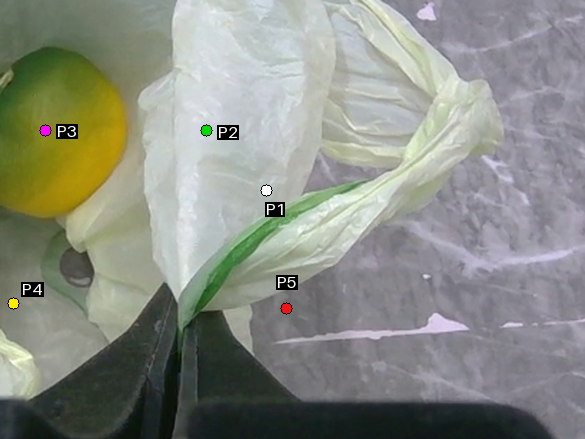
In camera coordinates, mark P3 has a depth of 24.2 cm.
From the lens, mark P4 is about 30.1 cm away.
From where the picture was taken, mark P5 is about 33.0 cm away.
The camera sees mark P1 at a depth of 13.9 cm.
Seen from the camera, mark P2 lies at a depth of 13.9 cm.
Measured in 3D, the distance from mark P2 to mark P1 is 1.9 cm.
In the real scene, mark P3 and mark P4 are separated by 10.8 cm, point to point.
